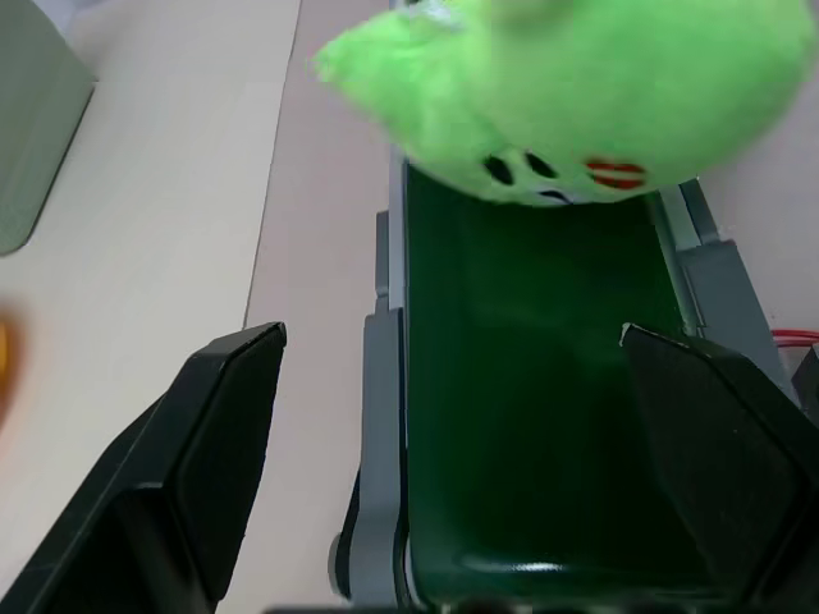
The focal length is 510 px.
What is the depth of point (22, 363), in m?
0.38
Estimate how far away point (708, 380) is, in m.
0.07
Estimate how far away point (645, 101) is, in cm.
9.4
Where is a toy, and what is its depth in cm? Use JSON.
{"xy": [541, 102], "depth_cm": 10.0}
